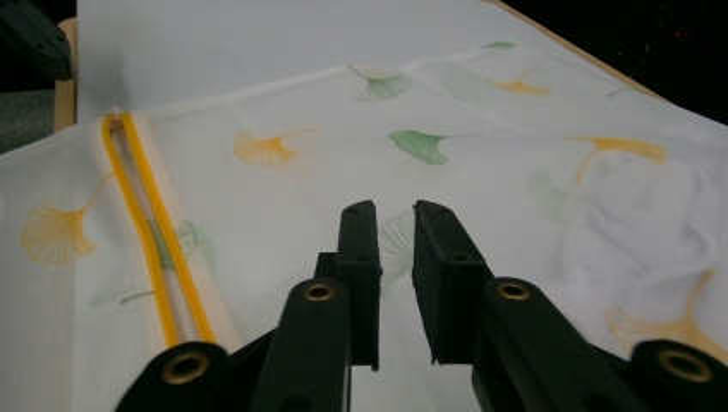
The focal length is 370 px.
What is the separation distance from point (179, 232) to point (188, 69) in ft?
0.597

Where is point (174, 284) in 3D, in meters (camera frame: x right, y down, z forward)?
(-0.095, 0.039, 0.186)

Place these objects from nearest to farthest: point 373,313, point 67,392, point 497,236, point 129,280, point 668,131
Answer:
point 373,313 → point 67,392 → point 129,280 → point 497,236 → point 668,131

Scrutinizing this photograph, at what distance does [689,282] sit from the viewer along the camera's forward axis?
0.204 m

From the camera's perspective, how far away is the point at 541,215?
237 mm

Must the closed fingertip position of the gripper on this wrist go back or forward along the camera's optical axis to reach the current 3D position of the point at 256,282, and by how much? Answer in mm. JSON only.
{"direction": "forward", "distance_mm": 80}

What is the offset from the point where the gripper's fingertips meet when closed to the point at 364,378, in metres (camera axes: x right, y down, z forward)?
(-0.008, 0.071, 0.054)

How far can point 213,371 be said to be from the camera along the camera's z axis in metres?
0.053

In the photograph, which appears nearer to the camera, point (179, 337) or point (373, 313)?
point (373, 313)

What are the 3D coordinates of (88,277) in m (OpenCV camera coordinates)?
(-0.138, 0.036, 0.186)

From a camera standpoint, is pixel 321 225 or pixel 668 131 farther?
pixel 668 131

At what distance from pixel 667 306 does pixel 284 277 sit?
200 mm

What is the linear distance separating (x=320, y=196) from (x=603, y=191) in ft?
0.624

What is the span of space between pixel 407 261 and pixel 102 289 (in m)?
0.155

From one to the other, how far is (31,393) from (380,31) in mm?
413

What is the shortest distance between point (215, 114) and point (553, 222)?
9.85 inches

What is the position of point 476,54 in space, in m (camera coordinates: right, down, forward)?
(0.120, -0.161, 0.395)

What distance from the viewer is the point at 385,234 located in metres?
0.217

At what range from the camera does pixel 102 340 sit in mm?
166

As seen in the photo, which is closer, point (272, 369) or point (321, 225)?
point (272, 369)

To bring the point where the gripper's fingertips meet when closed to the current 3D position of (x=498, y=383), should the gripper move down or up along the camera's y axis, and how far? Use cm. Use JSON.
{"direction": "down", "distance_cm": 2.4}

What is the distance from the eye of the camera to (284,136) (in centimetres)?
27.1

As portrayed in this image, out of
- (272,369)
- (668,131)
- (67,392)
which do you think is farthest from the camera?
(668,131)

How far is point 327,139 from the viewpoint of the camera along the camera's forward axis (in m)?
0.272

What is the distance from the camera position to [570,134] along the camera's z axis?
29.9 cm

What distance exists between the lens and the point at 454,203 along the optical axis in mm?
237

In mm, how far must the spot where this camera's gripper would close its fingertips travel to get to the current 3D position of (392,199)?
124
